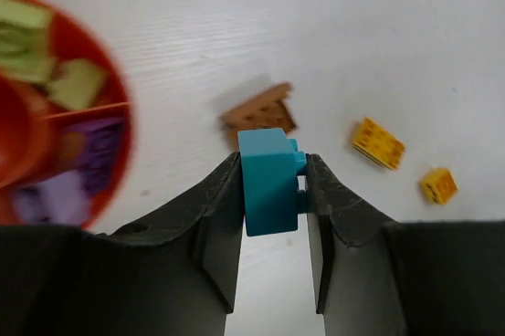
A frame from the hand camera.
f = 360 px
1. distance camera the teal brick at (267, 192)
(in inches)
5.0 inches
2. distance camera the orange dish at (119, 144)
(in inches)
8.8 inches
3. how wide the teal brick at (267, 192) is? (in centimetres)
1.9 centimetres
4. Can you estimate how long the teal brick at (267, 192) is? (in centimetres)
4.2 centimetres
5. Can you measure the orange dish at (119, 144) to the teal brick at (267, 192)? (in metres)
0.140 metres
